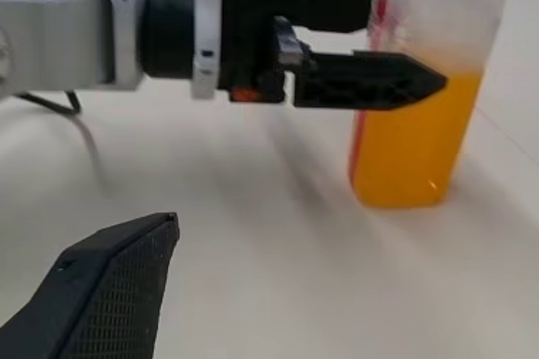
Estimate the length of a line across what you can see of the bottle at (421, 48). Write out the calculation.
True size ≈ 5.9 cm
Edge pixels: (371, 38), (485, 61)
Size in the image = √((485 - 371)² + (61 - 38)²) = 116 px
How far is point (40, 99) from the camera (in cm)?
36.3
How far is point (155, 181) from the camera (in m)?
0.32
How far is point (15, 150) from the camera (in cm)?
32.5
